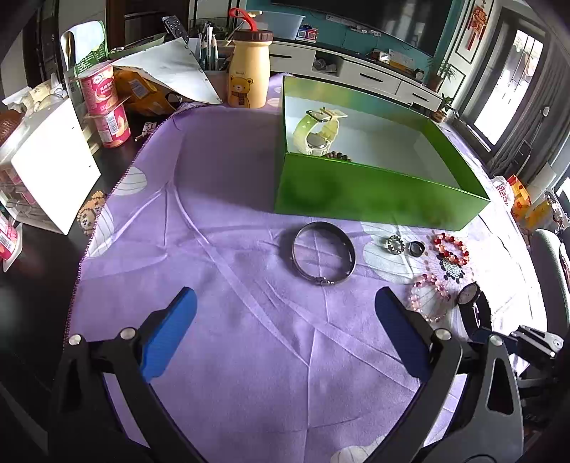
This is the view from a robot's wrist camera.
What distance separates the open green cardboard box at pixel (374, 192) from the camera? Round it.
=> ~19 cm.
